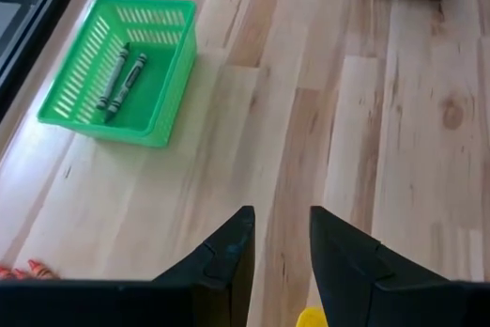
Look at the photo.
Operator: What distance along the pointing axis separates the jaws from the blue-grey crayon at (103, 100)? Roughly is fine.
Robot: around 23 centimeters
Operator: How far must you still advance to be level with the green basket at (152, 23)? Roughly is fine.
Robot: around 26 centimeters
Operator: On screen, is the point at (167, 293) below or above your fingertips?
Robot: below
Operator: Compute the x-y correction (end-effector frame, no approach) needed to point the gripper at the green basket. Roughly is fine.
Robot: 12 centimeters to the left, 9 centimeters up
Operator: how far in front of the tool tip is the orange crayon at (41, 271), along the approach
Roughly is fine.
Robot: around 13 centimeters
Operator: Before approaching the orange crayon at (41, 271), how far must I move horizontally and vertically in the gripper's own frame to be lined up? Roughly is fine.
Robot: 20 centimeters to the left, 12 centimeters down
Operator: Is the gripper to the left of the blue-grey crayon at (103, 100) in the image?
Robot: no
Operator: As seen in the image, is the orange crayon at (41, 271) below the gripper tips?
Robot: yes
